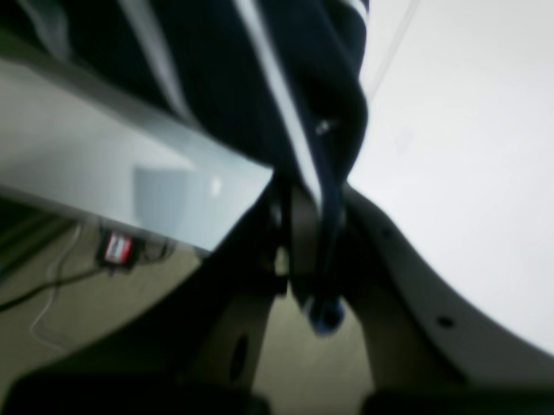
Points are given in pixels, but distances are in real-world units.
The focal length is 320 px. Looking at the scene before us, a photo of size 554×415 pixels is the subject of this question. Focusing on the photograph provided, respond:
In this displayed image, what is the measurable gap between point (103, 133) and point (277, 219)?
0.139 metres

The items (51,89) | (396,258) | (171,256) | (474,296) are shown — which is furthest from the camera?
(171,256)

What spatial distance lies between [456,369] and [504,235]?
0.827 ft

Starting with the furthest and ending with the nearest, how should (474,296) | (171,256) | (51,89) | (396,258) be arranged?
(171,256) → (474,296) → (51,89) → (396,258)

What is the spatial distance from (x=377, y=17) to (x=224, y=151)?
0.119 metres

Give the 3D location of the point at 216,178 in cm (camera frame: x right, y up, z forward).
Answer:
(-3.6, 1.8, 20.0)

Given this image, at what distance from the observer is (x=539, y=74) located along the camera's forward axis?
19.7 centimetres

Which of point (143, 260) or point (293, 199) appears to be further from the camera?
point (143, 260)

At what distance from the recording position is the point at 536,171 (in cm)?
22.3

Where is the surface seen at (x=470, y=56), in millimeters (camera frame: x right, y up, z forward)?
(124, 97, 189)

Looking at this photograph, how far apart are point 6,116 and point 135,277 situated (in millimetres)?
932

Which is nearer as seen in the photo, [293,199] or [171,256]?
[293,199]

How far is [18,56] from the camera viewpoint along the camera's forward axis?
0.171m

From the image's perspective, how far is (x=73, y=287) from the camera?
3.342 feet

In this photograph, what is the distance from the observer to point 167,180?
0.198 meters

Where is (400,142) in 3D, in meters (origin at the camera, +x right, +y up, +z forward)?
(0.083, 0.043, 0.204)

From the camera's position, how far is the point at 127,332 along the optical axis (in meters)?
0.056

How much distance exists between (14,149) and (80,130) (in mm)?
35

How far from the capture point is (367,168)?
8.16 inches

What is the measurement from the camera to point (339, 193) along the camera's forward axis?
0.306 ft

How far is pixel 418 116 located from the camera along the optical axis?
19.9 cm

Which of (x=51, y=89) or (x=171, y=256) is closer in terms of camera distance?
(x=51, y=89)

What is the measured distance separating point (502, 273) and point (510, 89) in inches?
6.02
